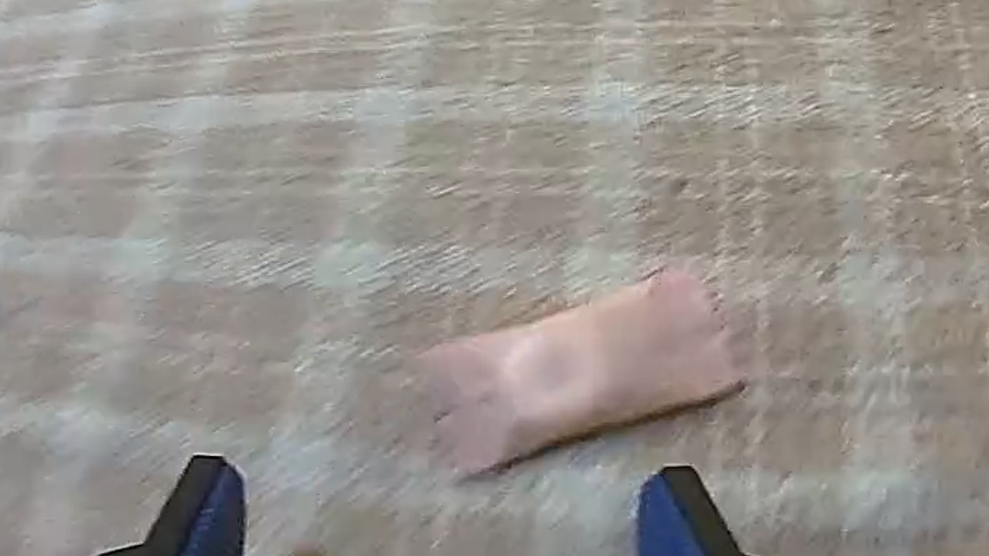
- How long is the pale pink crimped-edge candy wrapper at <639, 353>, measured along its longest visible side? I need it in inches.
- 1.9 in
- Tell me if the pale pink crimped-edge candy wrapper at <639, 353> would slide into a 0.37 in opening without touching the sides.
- Nope
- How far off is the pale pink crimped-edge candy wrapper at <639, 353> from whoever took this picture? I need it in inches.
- 5.2 in
